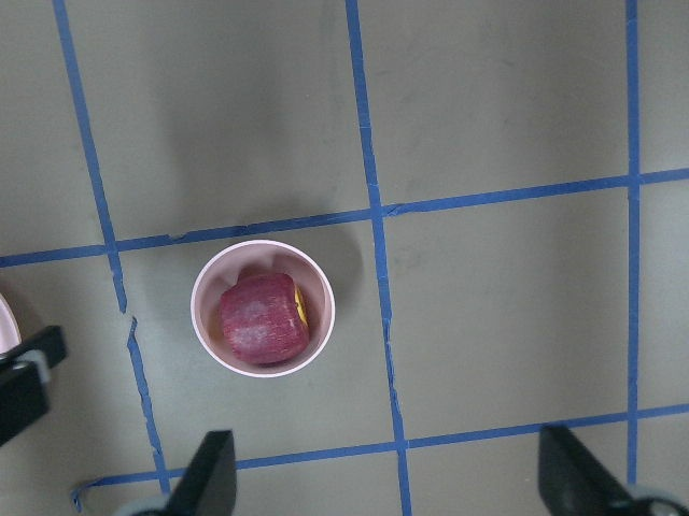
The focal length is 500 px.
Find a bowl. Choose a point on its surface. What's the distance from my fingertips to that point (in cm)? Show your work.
Where the fingertips would meet: at (383, 439), depth ≈ 16.0 cm
Bowl: at (242, 260), depth ≈ 45.7 cm
Ahead = object depth − fingertip depth = 45.7 − 16.0 = 29.7 cm
Right of the fingertips ≈ -10.6 cm
Down from the fingertips ≈ -5.7 cm
Total distance = √(ahead² + right² + down²) = √(29.7² + (-10.6)² + (-5.7)²) = 32.0 cm
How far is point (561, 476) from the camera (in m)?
0.130
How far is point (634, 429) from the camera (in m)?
0.503
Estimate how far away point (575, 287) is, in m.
0.469
